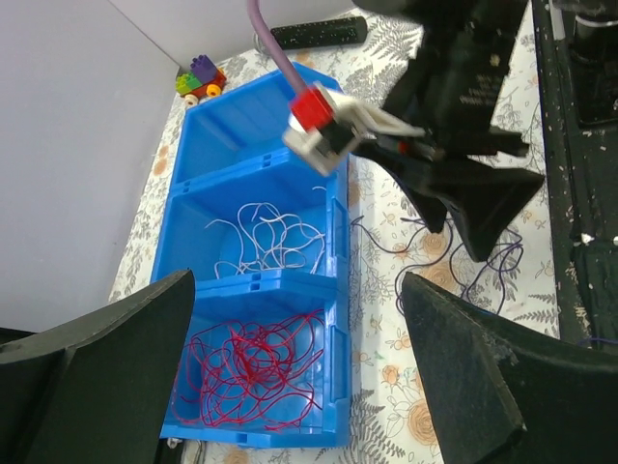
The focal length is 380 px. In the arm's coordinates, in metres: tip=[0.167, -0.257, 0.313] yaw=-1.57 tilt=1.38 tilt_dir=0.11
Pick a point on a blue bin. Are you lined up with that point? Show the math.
Blue bin: pixel (263, 302)
Where the gripper would land, going straight down: (445, 371)
Error right in the picture ≈ -0.172 m
Error up in the picture ≈ 0.076 m
Picture right, in the arm's axes = (cos(yaw), sin(yaw)) = (cos(-1.57), sin(-1.57)) = (0.001, -1.000)
Picture up, in the arm's axes = (-sin(yaw), cos(yaw)) = (1.000, 0.001)
Move = error right * picture right + error up * picture up = -0.172 * (0.001, -1.000) + 0.076 * (1.000, 0.001) = (0.076, 0.172) m
Goal = tip + move = (0.167, -0.257) + (0.076, 0.172) = (0.243, -0.085) m
Length of the move = sqrt(0.076^2 + 0.172^2) = 0.188 m
Lined up (within 0.02 m)? 0.188 >= 0.02, so no
